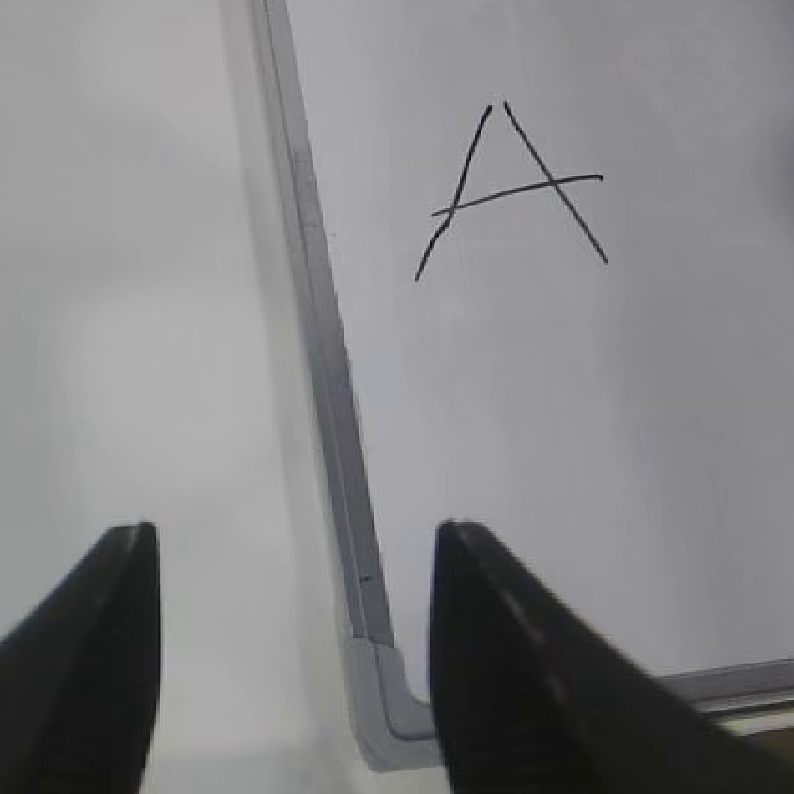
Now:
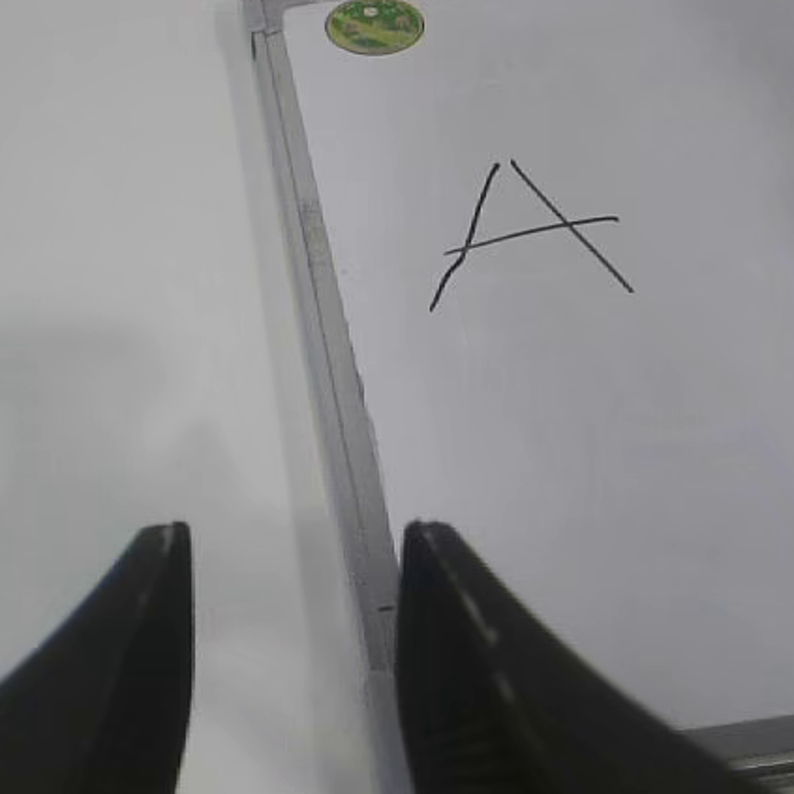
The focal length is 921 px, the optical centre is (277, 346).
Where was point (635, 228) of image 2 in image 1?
[617, 189]
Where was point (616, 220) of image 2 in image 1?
[600, 178]
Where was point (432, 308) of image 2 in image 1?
[417, 278]
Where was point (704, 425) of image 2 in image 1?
[655, 404]
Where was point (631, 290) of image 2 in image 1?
[606, 260]
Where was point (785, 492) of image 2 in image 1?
[716, 472]
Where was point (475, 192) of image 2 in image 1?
[467, 141]
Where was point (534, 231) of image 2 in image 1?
[520, 190]
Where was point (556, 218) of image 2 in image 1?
[542, 175]
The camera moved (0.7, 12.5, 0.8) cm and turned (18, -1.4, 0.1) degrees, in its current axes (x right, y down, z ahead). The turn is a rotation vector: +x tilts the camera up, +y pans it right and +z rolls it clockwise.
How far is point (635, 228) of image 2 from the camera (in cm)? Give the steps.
Same point in image 1: (617, 189)
Lens distortion: small
Corrected for the turn = (617, 189) rotated by (-18, 1.4, -0.1) degrees = (642, 480)
Disparity in y = 480 - 228 = 252 px
Pixels from centre = 480 - 346 = 134 px
Depth = (focal length * move down - pixels from centre * move ahead) / disparity = (921 * 12.5 - 134 * 0.8) / 252 = (11512.5 - 107.2) / 252 = 11405.3 / 252 = 45.3 cm
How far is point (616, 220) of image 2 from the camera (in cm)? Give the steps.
Same point in image 1: (600, 178)
Lens distortion: small
Corrected for the turn = (600, 178) rotated by (-18, 1.4, -0.1) degrees = (623, 469)
Disparity in y = 469 - 220 = 249 px
Pixels from centre = 469 - 346 = 123 px
Depth = (focal length * move down - pixels from centre * move ahead) / disparity = (921 * 12.5 - 123 * 0.8) / 249 = (11512.5 - 98.4) / 249 = 11414.1 / 249 = 45.8 cm
